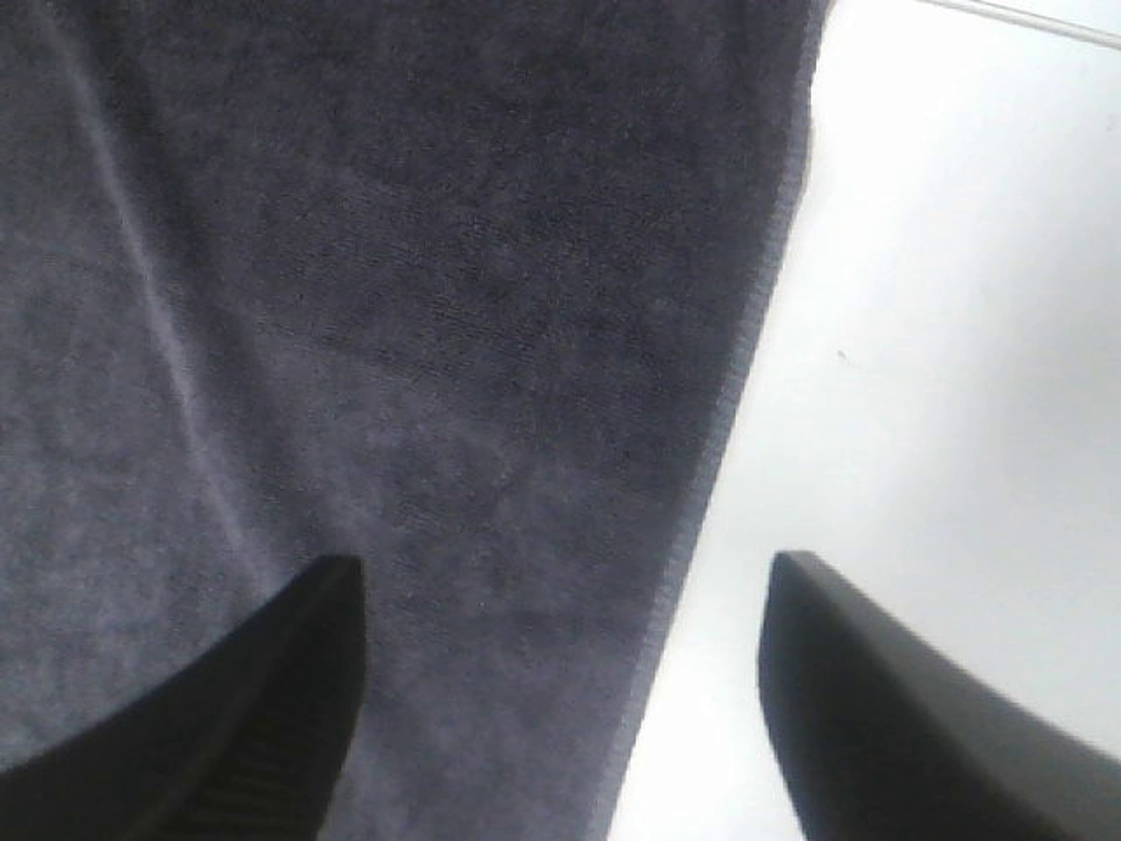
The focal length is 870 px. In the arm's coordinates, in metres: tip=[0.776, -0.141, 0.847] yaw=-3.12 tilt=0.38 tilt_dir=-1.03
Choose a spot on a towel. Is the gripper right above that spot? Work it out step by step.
Towel: pixel (405, 351)
Going straight down, the gripper lands at: (630, 499)
Offset right in the image: about -0.060 m
Offset up in the image: about 0.037 m
Image right, in the arm's axes = (cos(yaw), sin(yaw)) = (cos(-3.12), sin(-3.12)) = (-1.000, -0.022)
Image up, in the arm's axes = (-sin(yaw), cos(yaw)) = (0.022, -1.000)
Move = offset right * image right + offset up * image up = -0.060 * (-1.000, -0.022) + 0.037 * (0.022, -1.000) = (0.061, -0.036) m
Target = tip + move = (0.776, -0.141) + (0.061, -0.036) = (0.837, -0.177) m
Distance to move = sqrt(0.061^2 + (-0.036)^2) = 0.071 m
Lined up (within 0.02 m)? 0.071 >= 0.02, so no
